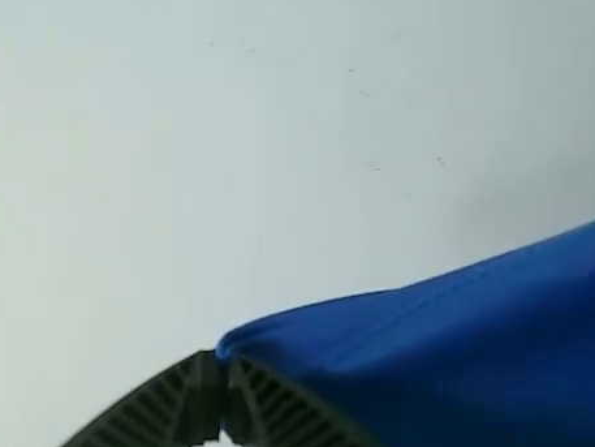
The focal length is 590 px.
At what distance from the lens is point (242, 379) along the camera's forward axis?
11.6cm

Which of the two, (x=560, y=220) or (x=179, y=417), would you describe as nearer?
(x=179, y=417)

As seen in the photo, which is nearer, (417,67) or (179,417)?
(179,417)

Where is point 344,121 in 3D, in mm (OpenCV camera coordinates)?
(23, -50, 298)

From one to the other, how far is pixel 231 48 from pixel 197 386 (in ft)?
0.674

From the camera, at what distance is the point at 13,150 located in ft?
0.963

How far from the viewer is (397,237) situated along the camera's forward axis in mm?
323

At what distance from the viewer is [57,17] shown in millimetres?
276

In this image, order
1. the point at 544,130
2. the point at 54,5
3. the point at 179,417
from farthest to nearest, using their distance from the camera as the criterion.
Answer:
the point at 544,130
the point at 54,5
the point at 179,417

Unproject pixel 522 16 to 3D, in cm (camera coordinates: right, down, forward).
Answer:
(10.4, -9.5, 28.8)

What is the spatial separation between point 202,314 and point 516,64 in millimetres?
207

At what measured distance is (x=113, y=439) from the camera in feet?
0.308

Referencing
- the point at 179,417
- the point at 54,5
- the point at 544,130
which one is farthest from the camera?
the point at 544,130

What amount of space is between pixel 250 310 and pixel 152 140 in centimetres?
11.0

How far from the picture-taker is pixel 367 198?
0.313m

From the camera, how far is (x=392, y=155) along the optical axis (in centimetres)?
30.6

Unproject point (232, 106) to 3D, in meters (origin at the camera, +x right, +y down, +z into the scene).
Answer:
(-0.032, -0.058, 0.292)

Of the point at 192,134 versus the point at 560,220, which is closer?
the point at 192,134

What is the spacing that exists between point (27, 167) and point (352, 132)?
0.549 feet

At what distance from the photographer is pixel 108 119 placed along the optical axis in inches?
11.45

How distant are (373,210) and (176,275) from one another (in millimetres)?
113

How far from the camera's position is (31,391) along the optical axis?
0.344 m

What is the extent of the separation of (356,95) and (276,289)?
0.113 meters
